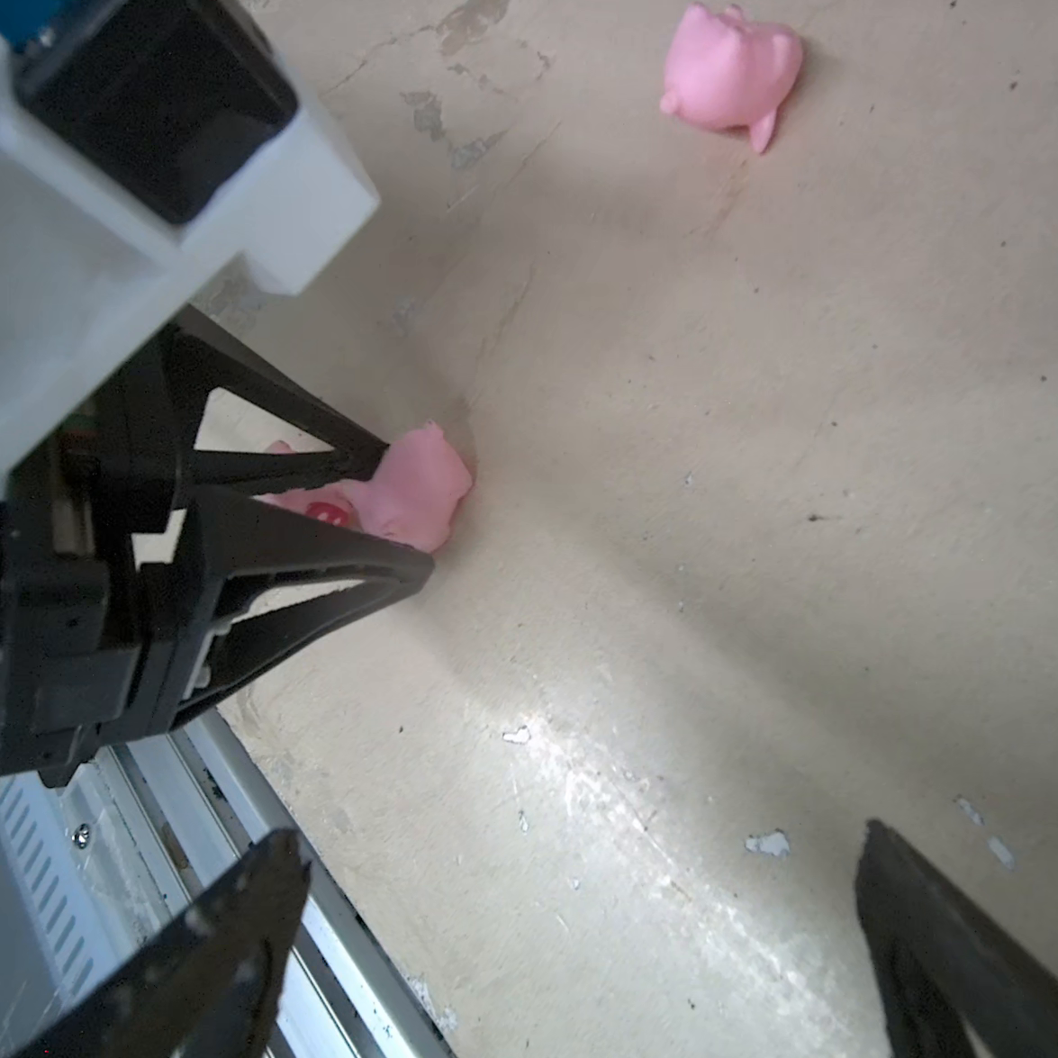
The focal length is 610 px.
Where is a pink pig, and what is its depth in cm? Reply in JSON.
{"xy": [731, 67], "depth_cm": 17.3}
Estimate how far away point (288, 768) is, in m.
0.236
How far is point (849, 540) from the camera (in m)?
0.166
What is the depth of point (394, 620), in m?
0.228
